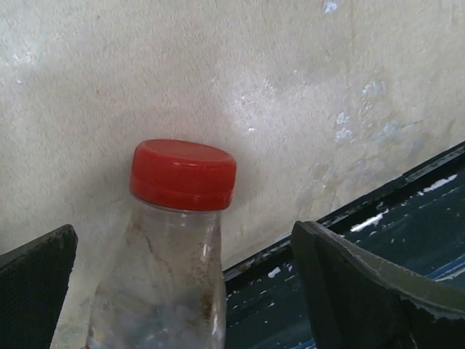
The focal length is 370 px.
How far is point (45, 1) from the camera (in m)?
0.130
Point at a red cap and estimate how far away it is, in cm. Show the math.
Location: (182, 175)
Endpoints: (132, 168), (234, 182)
Apparent size = √((234 - 132)² + (182 - 168)²) = 103 px
True size ≈ 4.1 cm
Distance from the camera = focal length × true size / apparent size = 370 × 4.1 / 103 = 14.7 cm
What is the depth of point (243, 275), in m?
0.195
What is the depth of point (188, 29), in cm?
14.4
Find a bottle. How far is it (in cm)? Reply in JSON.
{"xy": [158, 317], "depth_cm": 14.1}
